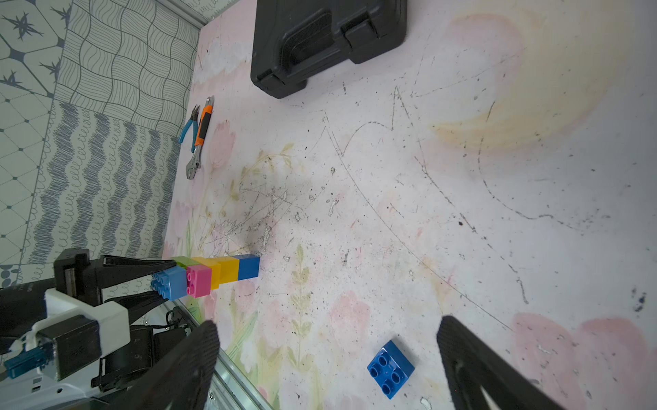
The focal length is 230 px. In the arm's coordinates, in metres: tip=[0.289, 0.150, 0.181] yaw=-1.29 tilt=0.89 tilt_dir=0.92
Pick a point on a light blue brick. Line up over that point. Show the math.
Light blue brick: at (174, 282)
Where the gripper would land: (429, 286)
Gap right in the image ≈ -0.268 m
Gap up in the image ≈ -0.006 m
Image right, in the arm's axes = (cos(yaw), sin(yaw)) = (cos(-1.29), sin(-1.29)) = (0.277, -0.961)
Image up, in the arm's axes = (-sin(yaw), cos(yaw)) = (0.961, 0.277)
Move = gap right * image right + gap up * image up = -0.268 * (0.277, -0.961) + (-0.006) * (0.961, 0.277) = (-0.080, 0.256) m
Goal = tip + move = (0.289, 0.150) + (-0.080, 0.256) = (0.209, 0.406) m
Distance to move = sqrt((-0.080)^2 + 0.256^2) = 0.268 m
Already lined up (within 0.02 m)? 0.268 >= 0.02, so no
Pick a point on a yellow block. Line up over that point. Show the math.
Yellow block: at (219, 273)
Where the gripper would land: (429, 286)
Gap right in the image ≈ -0.258 m
Gap up in the image ≈ 0.003 m
Image right, in the arm's axes = (cos(yaw), sin(yaw)) = (cos(-1.29), sin(-1.29)) = (0.277, -0.961)
Image up, in the arm's axes = (-sin(yaw), cos(yaw)) = (0.961, 0.277)
Move = gap right * image right + gap up * image up = -0.258 * (0.277, -0.961) + 0.003 * (0.961, 0.277) = (-0.069, 0.249) m
Goal = tip + move = (0.289, 0.150) + (-0.069, 0.249) = (0.220, 0.399) m
Distance to move = sqrt((-0.069)^2 + 0.249^2) = 0.258 m
Already lined up (within 0.02 m)? 0.258 >= 0.02, so no
